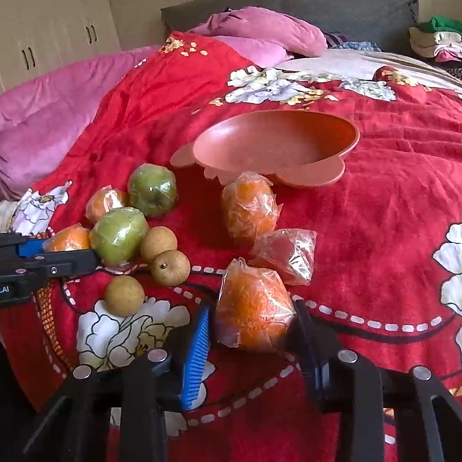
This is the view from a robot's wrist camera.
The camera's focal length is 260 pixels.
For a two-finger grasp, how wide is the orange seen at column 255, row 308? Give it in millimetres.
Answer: 32 millimetres
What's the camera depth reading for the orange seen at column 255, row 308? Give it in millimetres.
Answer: 100 millimetres
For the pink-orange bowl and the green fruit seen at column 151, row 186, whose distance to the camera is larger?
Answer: the pink-orange bowl
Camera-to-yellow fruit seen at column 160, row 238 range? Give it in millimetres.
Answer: 165 millimetres
